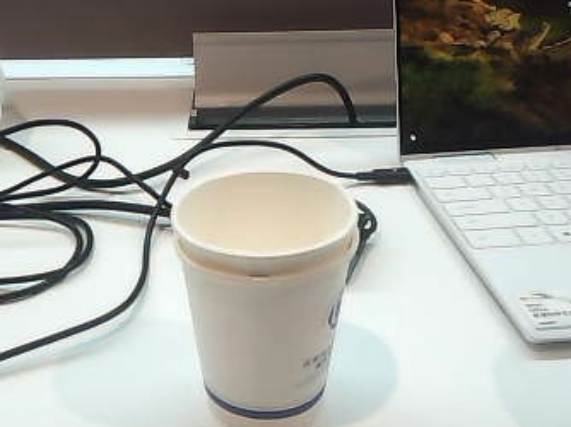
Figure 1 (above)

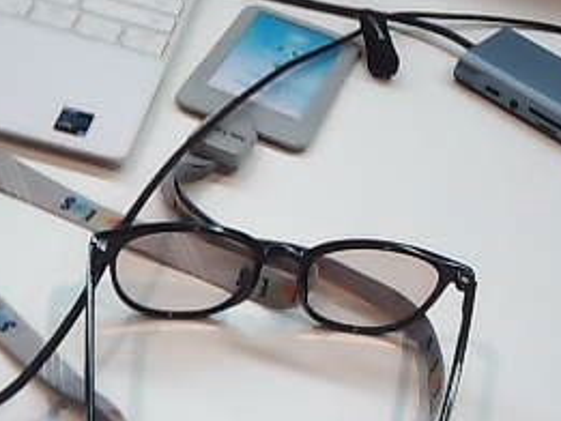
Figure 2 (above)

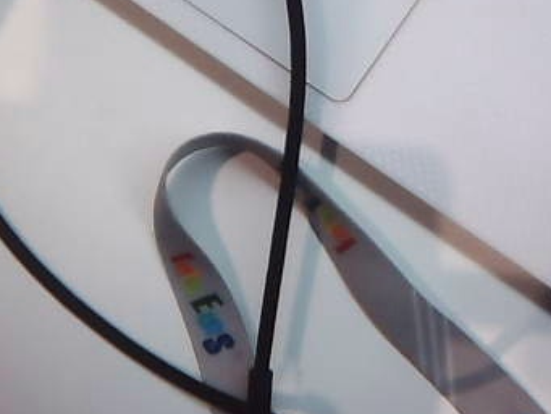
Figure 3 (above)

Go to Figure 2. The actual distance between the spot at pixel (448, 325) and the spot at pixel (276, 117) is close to 14 centimeters.
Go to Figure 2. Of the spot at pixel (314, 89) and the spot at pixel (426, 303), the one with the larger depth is the spot at pixel (314, 89).
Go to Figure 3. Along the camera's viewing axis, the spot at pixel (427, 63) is 17 centimeters out.
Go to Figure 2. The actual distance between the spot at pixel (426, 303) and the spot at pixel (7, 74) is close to 22 centimeters.
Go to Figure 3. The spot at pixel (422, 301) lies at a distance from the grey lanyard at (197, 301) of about 5 centimeters.
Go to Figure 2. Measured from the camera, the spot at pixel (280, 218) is 42 centimeters away.
